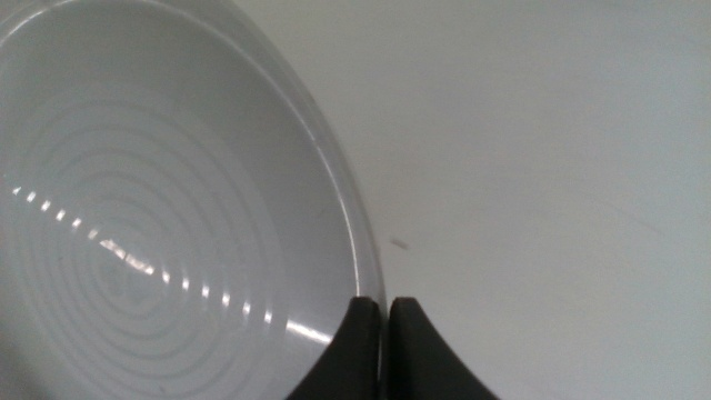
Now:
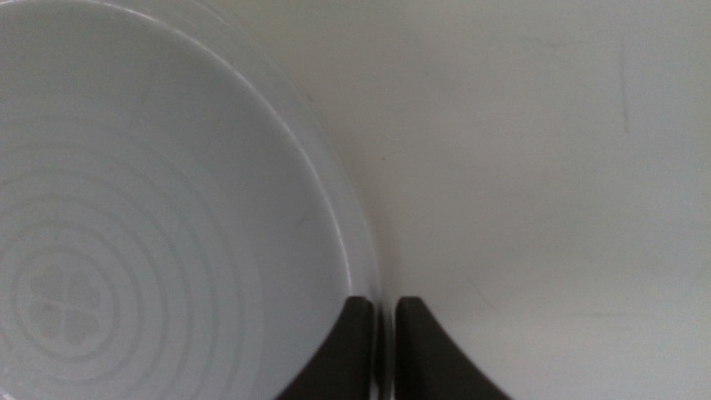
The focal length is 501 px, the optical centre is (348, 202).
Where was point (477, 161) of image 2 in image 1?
[401, 57]
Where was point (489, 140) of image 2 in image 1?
[407, 44]
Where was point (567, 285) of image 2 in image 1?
[450, 121]
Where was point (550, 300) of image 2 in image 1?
[442, 131]
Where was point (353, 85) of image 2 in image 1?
[335, 19]
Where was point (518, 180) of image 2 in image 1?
[423, 65]
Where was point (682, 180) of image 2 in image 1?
[509, 59]
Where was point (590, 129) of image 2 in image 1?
[460, 35]
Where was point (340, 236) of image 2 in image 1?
[328, 102]
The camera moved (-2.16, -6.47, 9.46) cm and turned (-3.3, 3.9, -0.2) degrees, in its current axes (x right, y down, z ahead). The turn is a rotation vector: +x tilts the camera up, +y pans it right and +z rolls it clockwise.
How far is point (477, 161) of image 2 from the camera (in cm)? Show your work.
Match in image 1: (401, 57)
Lens distortion: small
With the camera's turn undone = (401, 57) rotated by (3.3, -3.9, 0.2) degrees = (368, 26)
Disparity in y = 26 - 161 = -135 px
Pixels from centre = 26 - 202 = -176 px
Depth = (focal length * move down - pixels from centre * move ahead) / disparity = (501 * (-6.47) - (-176) * 9.46) / (-135) = (-3241.47 - (-1664.96)) / (-135) = -1576.51 / (-135) = 11.7 cm
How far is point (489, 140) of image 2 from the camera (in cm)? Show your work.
Match in image 1: (407, 44)
Lens distortion: small
With the camera's turn undone = (407, 44) rotated by (3.3, -3.9, 0.2) degrees = (374, 13)
Disparity in y = 13 - 140 = -127 px
Pixels from centre = 13 - 202 = -189 px
Depth = (focal length * move down - pixels from centre * move ahead) / disparity = (501 * (-6.47) - (-189) * 9.46) / (-127) = (-3241.47 - (-1787.94)) / (-127) = -1453.53 / (-127) = 11.4 cm
